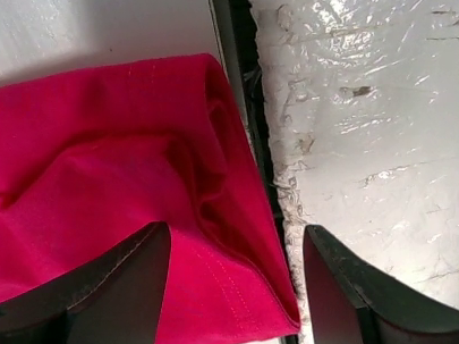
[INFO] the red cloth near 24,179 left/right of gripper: left
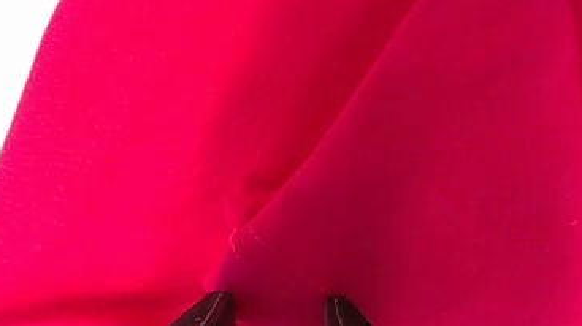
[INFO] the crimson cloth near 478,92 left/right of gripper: right
